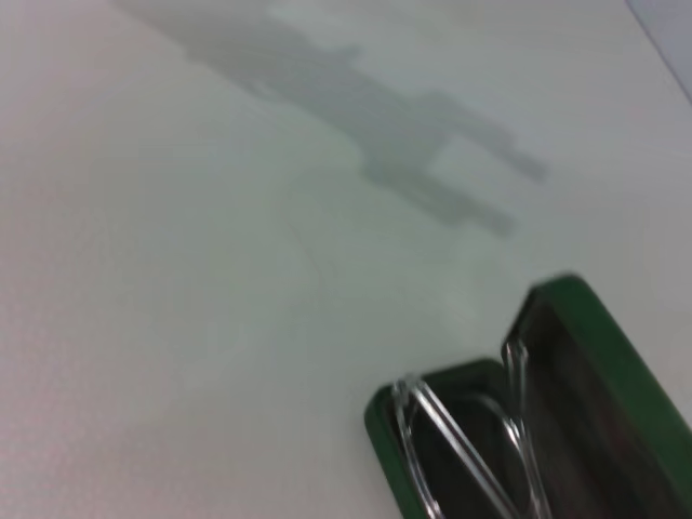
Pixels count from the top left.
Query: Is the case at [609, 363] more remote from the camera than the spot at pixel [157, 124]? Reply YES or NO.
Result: NO
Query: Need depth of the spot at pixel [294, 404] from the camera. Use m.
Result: I'd estimate 0.251 metres.
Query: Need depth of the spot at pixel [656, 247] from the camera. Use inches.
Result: Around 15.0 inches.
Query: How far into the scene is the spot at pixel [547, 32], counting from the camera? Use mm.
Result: 511 millimetres, roughly.
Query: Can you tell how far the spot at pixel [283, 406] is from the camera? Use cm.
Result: 24.9 centimetres, roughly.
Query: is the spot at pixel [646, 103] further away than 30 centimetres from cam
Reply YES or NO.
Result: YES
